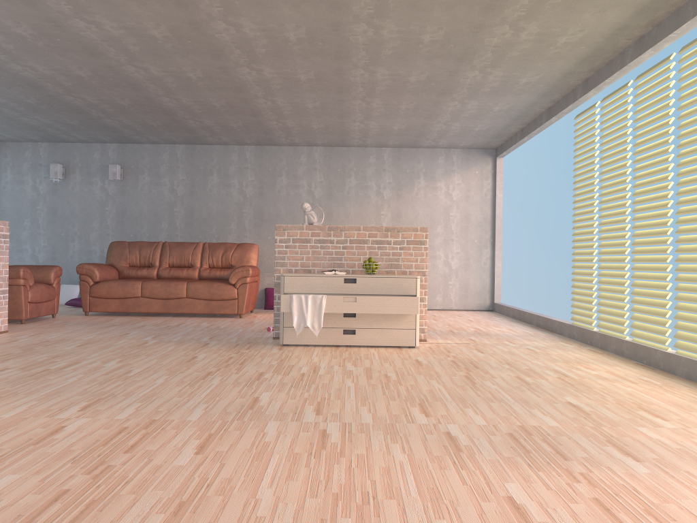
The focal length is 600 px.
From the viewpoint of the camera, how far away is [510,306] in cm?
831

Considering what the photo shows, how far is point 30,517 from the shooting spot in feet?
5.51

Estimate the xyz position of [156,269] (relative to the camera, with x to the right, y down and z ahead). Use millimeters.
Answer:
(-2576, 105, 8116)

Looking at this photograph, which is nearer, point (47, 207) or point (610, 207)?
point (610, 207)

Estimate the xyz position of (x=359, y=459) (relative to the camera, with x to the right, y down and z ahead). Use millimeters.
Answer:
(39, 728, 2223)

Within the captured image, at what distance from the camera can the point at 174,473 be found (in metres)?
2.04

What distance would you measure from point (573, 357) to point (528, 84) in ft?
8.89

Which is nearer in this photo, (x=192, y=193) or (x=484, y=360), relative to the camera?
(x=484, y=360)

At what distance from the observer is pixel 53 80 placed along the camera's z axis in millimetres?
5953

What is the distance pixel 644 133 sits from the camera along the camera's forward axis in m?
4.56

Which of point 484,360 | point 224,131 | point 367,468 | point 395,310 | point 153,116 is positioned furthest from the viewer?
point 224,131

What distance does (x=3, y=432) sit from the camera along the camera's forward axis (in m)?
2.49

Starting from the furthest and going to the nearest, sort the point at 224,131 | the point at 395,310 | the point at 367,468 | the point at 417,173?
the point at 417,173, the point at 224,131, the point at 395,310, the point at 367,468

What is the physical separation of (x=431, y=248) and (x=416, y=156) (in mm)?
1421

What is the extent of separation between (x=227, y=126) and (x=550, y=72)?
4186mm

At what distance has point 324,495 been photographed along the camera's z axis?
187cm

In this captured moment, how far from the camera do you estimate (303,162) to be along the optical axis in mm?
9211

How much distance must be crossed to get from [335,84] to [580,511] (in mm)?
4910

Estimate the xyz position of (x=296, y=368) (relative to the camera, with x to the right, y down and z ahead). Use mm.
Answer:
(-350, 722, 4063)

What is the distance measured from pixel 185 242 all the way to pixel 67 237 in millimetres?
2241

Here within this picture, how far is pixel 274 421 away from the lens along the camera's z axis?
8.96 ft

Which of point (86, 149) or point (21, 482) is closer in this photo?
point (21, 482)

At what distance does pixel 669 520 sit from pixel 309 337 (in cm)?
360
